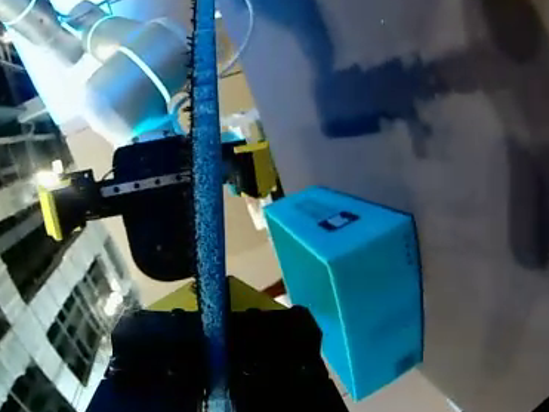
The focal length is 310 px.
Q: Between the insole @ column 207, row 180 and point column 395, row 165, which is nearer the lens?
A: the insole @ column 207, row 180
Q: In terms of depth, which comes first from the camera: point column 104, row 157 or point column 170, row 0?
A: point column 170, row 0
Q: What margin of depth does point column 412, row 185 have over point column 440, row 100?
A: approximately 4.3 inches
Q: At what distance from the camera does point column 80, row 365 appear?
A: approximately 174.9 inches
Q: How far into the scene is point column 33, row 313, counting from the camera?
A: approximately 148.2 inches
Q: what is distance between point column 395, row 165 and the insole @ column 207, row 180
A: approximately 14.9 inches
